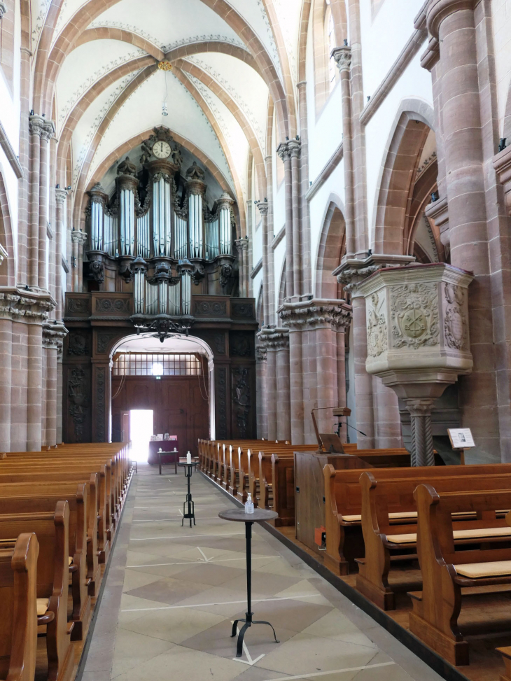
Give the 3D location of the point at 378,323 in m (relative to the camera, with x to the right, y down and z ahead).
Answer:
(1.44, -0.20, 7.07)

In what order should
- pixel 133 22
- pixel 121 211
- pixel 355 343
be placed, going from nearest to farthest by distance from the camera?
pixel 355 343 < pixel 133 22 < pixel 121 211

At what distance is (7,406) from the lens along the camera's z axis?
12648 mm

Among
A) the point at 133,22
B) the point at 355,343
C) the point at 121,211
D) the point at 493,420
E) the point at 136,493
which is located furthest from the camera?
the point at 121,211

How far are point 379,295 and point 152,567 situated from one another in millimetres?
3905

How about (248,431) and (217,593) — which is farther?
(248,431)

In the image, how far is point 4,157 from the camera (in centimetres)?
1248

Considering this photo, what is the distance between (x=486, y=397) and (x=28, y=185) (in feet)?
38.9

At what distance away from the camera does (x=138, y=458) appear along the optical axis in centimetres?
2711

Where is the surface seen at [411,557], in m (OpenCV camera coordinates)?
(1.22, 1.69, 4.70)

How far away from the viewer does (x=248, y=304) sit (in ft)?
74.8

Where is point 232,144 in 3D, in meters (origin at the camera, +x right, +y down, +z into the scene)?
(-0.91, -7.61, 23.39)

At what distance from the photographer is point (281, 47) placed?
15.9m

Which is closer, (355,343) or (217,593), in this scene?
(217,593)

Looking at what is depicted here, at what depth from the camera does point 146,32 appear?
2014 centimetres

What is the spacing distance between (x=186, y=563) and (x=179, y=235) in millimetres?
19177

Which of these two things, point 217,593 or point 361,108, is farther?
point 361,108

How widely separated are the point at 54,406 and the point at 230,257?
972 centimetres

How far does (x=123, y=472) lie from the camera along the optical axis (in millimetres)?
13359

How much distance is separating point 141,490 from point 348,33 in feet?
35.3

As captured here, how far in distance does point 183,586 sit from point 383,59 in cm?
921

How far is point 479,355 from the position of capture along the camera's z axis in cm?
649

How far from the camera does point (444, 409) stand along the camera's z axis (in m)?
7.16
